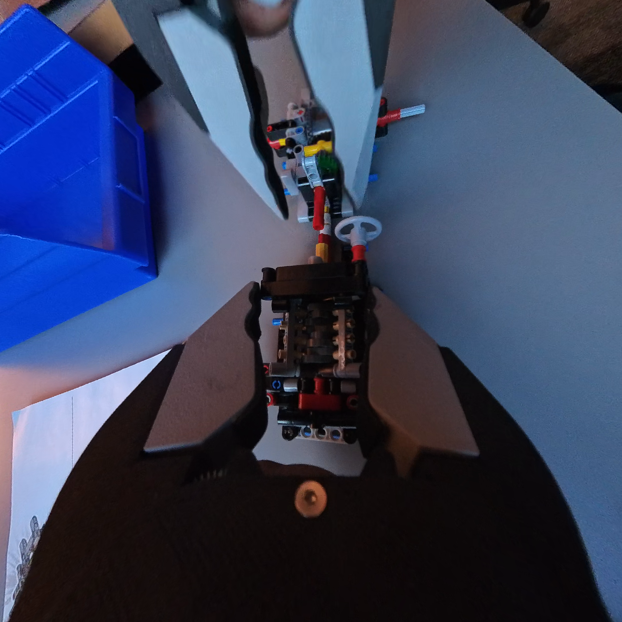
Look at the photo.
(1) What's farther from the viewpoint: the surface at 304,23 or the surface at 294,53?
Solution: Of the two, the surface at 304,23 and the surface at 294,53, the farther is the surface at 294,53.
(2) Is the surface at 236,250 located more distant from the camera compared to the surface at 204,442?
Solution: Yes
(3) What's the range from the camera to the surface at 15,547?
Solution: The distance from the camera to the surface at 15,547 is 216 mm.
(4) Estimate, in the real 3D scene, the distance from the surface at 15,547 to the surface at 236,250.
Solution: The real-world distance between the surface at 15,547 and the surface at 236,250 is approximately 297 mm.
(5) What's the range from the camera to the surface at 480,184?
Solution: Relative to the camera, the surface at 480,184 sits at a depth of 166 mm.
(6) I want to know how far the surface at 349,208 is from the camera.
Solution: Measured from the camera, the surface at 349,208 is 180 mm away.
(7) What distance separates the surface at 349,208 from the surface at 480,184?
Solution: Straight-line distance, the surface at 349,208 to the surface at 480,184: 81 mm.
